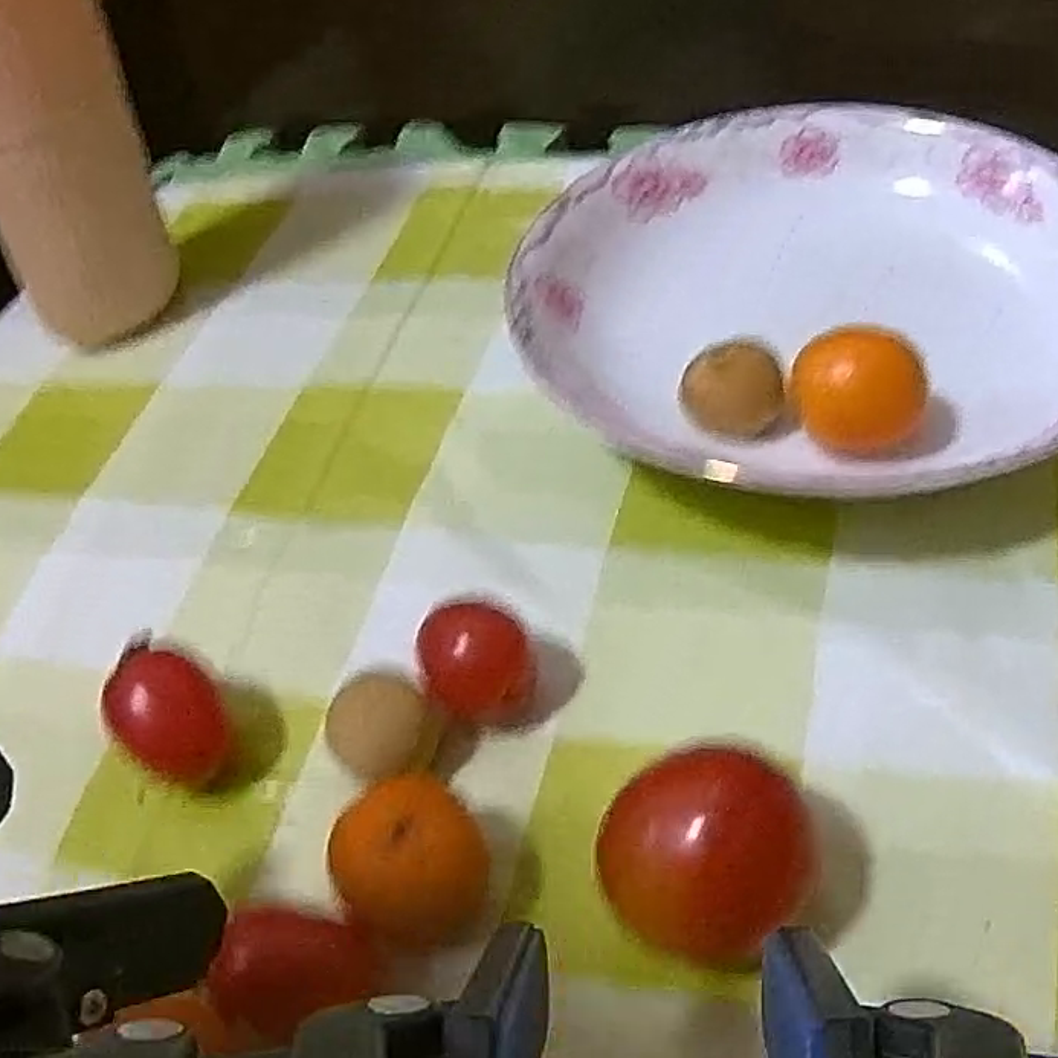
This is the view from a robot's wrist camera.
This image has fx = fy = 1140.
Question: Where the tan round fruit @ [382, 721] is the reference, is the brown fruit @ [733, 390] right or left of it in the photo?
a) left b) right
Answer: b

Question: Starting at the red tomato @ [290, 967] in the picture, would you move down or up to reach the tan round fruit @ [382, 721]?
a) down b) up
Answer: b

Question: Pick right or left: which side of the brown fruit @ [733, 390] is the group on in the image?
a) right b) left
Answer: b

Question: which direction does the orange @ [858, 390] have to move sideways to be centered in the pic?
a) right b) left
Answer: b

Question: Is the pink ribbed cylinder to the left or right of the red tomato @ [290, 967] in the image?
a) right b) left
Answer: b

Question: Which way along the image's horizontal axis does the large tomato @ [706, 852] need to go to meet the pink ribbed cylinder? Pick left or right.
a) right b) left
Answer: b

Question: Does the brown fruit @ [733, 390] stay within the width that fits between gripper fingers opened to 1 cm?
a) Yes b) No
Answer: b

